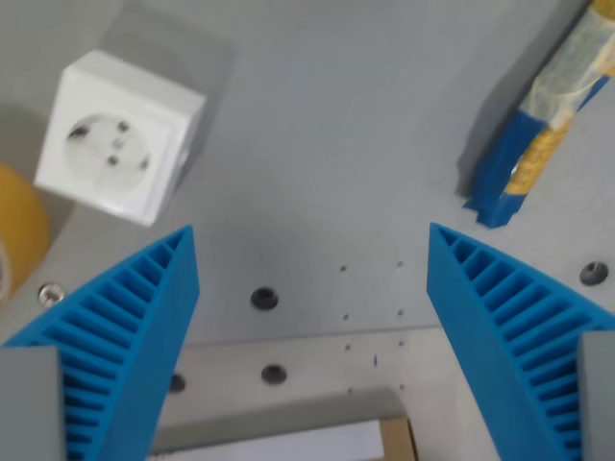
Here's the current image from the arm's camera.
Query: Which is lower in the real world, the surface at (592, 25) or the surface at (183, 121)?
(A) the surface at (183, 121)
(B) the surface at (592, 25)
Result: (B)
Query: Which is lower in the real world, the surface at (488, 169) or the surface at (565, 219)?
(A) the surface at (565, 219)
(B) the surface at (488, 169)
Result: (A)
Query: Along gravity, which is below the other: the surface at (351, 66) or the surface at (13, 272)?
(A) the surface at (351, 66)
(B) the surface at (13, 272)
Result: (A)
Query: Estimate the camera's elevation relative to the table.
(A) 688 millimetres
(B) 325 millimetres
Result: (B)
